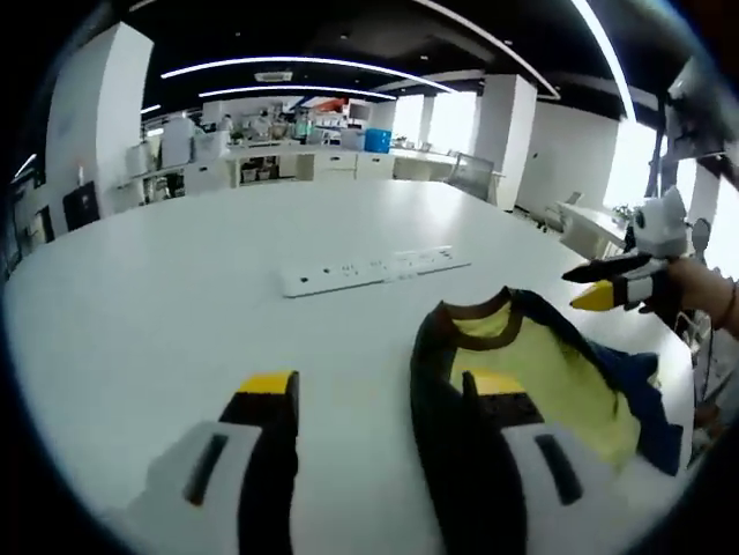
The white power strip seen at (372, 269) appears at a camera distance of 342 mm.
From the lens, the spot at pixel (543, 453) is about 47 mm away.
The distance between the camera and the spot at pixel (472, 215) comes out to 652 mm.
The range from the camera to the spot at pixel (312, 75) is 4242 mm.
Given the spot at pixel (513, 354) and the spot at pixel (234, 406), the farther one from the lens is the spot at pixel (513, 354).
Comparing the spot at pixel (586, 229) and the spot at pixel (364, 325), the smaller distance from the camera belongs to the spot at pixel (364, 325).
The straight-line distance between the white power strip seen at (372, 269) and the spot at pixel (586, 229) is 2380 mm.
